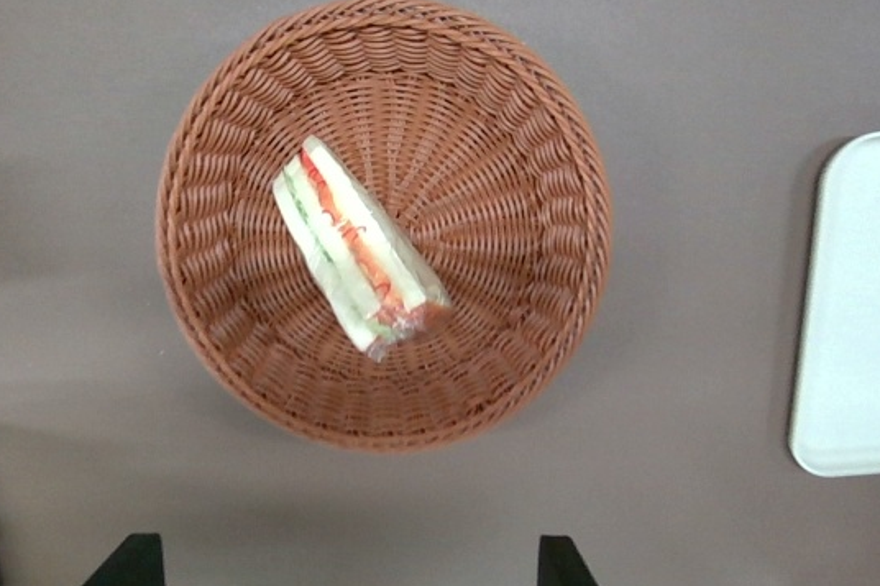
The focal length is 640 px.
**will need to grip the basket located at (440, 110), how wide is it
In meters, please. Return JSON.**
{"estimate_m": 0.288}

